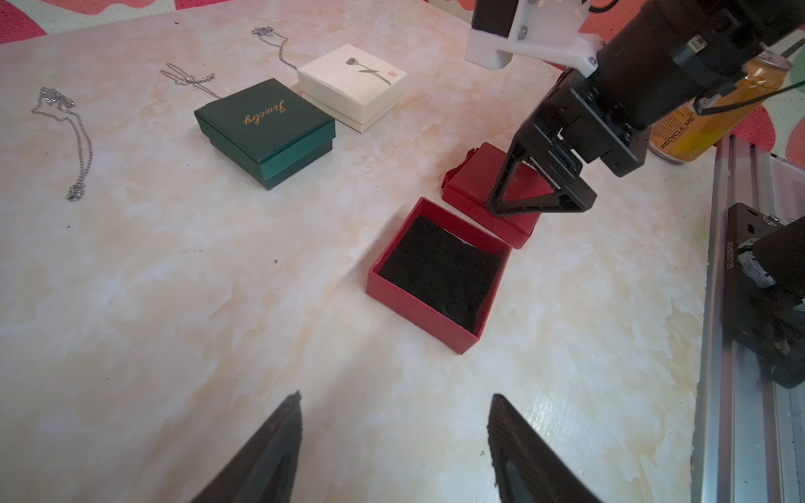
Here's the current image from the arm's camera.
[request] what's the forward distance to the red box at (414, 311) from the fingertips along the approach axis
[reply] 9.1 cm
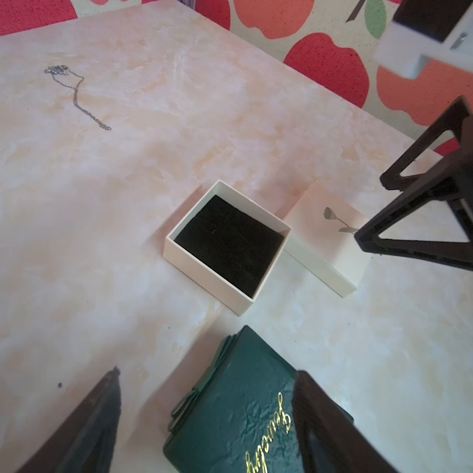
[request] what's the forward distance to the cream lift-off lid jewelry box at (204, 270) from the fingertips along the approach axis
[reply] 11.5 cm
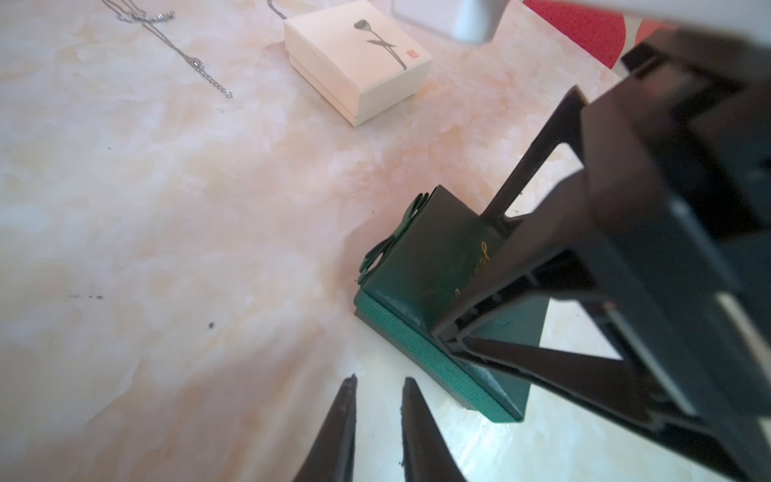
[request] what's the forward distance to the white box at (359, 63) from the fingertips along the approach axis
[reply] 17.5 cm
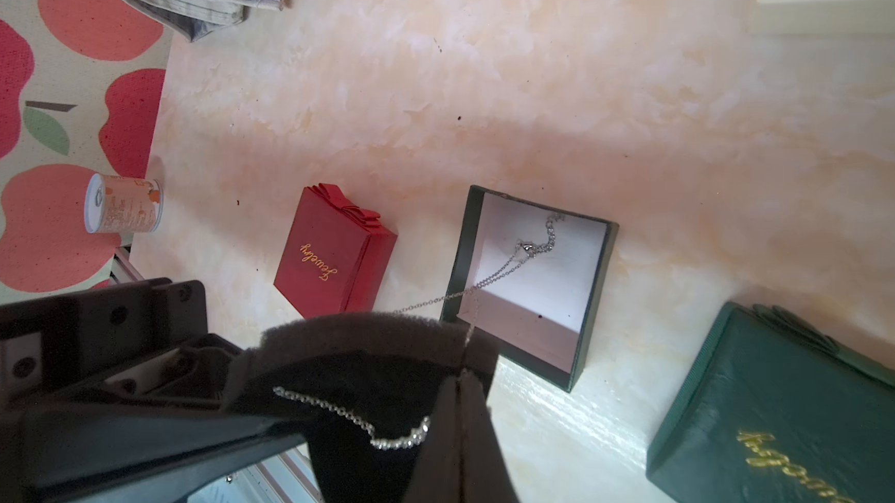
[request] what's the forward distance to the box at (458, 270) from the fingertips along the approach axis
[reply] 10.9 cm
